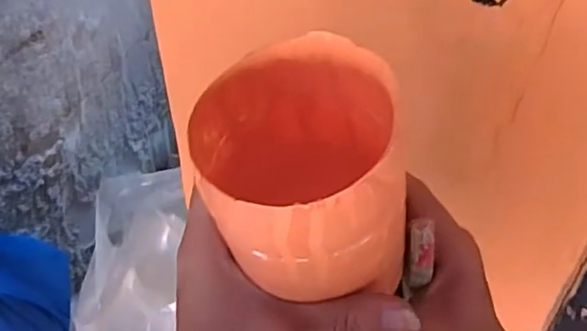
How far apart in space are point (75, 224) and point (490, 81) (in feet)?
3.751

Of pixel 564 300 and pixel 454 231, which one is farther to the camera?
pixel 564 300

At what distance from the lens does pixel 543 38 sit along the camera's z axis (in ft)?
1.366

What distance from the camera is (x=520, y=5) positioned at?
15.98 inches

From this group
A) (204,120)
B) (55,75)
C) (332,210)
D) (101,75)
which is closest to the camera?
(332,210)

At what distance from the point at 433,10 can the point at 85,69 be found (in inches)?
40.33

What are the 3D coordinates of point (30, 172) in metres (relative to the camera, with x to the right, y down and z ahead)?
(-0.521, 0.014, 1.202)

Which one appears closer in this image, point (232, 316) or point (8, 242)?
point (232, 316)

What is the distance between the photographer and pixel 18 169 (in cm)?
117.0

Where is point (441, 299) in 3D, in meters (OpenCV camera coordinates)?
(0.078, 0.070, 0.319)

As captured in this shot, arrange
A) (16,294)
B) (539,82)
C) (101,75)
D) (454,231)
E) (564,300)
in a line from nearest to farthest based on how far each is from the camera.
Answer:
1. (454,231)
2. (539,82)
3. (564,300)
4. (16,294)
5. (101,75)

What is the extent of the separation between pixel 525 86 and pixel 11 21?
0.926m

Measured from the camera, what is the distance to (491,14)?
1.375ft

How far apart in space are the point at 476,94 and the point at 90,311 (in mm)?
807

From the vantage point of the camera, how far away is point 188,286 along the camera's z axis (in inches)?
11.48

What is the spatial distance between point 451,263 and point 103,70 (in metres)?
1.180

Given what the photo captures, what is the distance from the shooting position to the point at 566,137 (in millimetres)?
467

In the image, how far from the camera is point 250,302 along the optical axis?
278mm

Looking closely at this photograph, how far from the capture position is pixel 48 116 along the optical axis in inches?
47.82

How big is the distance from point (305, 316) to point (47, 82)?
3.495ft

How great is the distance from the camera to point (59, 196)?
4.296 feet

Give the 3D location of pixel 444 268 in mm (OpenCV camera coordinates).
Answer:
(80, 55, 322)

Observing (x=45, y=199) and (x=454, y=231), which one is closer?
(x=454, y=231)
